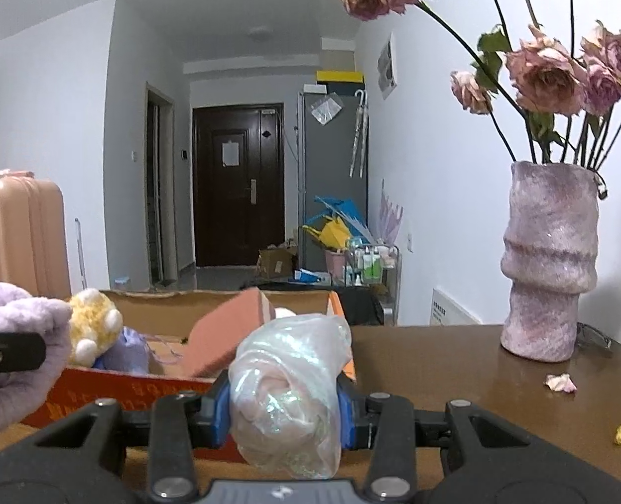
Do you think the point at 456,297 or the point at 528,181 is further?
the point at 456,297

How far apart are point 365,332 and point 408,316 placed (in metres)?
1.390

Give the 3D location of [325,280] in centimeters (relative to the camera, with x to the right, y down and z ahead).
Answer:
(11.8, 21.5, 282.6)

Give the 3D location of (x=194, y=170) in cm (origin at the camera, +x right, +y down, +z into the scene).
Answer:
(-150.5, -110.5, 467.2)

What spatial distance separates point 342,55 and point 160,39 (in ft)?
6.357

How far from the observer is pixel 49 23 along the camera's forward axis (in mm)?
2186

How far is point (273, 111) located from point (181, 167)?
138.3 cm

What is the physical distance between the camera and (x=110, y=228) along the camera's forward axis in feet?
8.585

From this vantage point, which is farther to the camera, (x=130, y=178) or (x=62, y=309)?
(x=130, y=178)

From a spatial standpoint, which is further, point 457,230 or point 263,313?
point 457,230

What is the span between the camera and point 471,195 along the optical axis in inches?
43.93

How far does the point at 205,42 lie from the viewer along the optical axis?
3630 mm

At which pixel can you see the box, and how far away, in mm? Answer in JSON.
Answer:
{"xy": [124, 392], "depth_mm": 222}

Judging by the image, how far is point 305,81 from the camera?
449.7 centimetres

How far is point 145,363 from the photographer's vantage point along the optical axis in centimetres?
34.3

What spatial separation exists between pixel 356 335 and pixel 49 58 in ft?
11.025

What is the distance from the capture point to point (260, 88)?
449.7 cm

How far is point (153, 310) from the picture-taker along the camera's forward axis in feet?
1.479

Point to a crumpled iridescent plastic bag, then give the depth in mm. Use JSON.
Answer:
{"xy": [291, 394], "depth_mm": 111}
